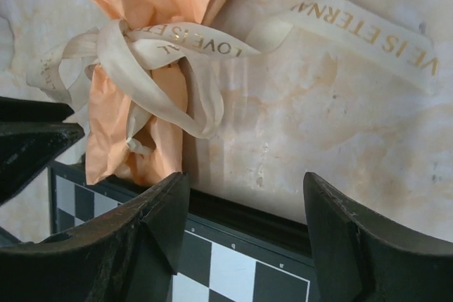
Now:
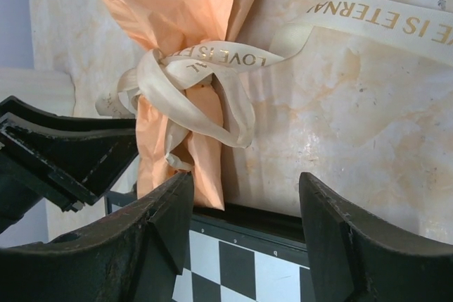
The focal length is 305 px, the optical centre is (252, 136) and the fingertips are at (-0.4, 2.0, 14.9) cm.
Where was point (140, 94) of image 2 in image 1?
[97, 64]
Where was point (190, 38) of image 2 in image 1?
[161, 12]
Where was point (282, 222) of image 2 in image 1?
[241, 213]
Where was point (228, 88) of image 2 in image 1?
[199, 76]
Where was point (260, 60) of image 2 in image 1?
[236, 50]
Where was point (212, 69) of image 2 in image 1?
[185, 53]
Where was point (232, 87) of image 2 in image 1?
[204, 76]
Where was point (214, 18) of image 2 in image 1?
out of view
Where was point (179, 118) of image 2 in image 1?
[143, 101]
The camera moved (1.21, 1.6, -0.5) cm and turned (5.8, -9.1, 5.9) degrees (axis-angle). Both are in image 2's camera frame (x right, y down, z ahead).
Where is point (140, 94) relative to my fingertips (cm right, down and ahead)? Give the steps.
Same point in image 1: (97, 64)
Lens distortion: small
With the camera's turn undone = (97, 64) rotated by (-5.8, 9.1, -5.9) degrees = (151, 112)
Parallax in y = 112 - 94 = 18 px
Pixels from centre = 112 - 136 = -24 px
Depth = (focal length * move down - pixels from centre * move ahead) / parallax = (305 * 1.6 - (-24) * (-0.5)) / 18 = (488 - 12) / 18 = 476 / 18 = 26.4 cm
Right of the camera = (x - centre x) * depth / focal length = (140 - 252) * 26.4 / 305 = -9.7 cm
Down from the camera = (y - centre y) * depth / focal length = (94 - 136) * 26.4 / 305 = -3.6 cm
Offset = (right, down, depth) - fingertips = (-9.7, -3.6, 26.4) - (-0.4, 2.0, 14.9) = (-9.3, -5.6, 11.5) cm
Between the fingers? no
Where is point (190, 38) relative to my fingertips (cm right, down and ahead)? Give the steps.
Same point in image 1: (161, 12)
Lens distortion: small
With the camera's turn undone = (161, 12) rotated by (-5.8, 9.1, -5.9) degrees = (204, 57)
Parallax in y = 57 - 38 = 19 px
Pixels from centre = 57 - 136 = -79 px
Depth = (focal length * move down - pixels from centre * move ahead) / parallax = (305 * 1.6 - (-79) * (-0.5)) / 19 = (488 - 39.5) / 19 = 448.5 / 19 = 23.6 cm
Right of the camera = (x - centre x) * depth / focal length = (190 - 252) * 23.6 / 305 = -4.8 cm
Down from the camera = (y - centre y) * depth / focal length = (38 - 136) * 23.6 / 305 = -7.6 cm
Offset = (right, down, depth) - fingertips = (-4.8, -7.6, 23.6) - (-0.4, 2.0, 14.9) = (-4.4, -9.6, 8.7) cm
Between the fingers? no
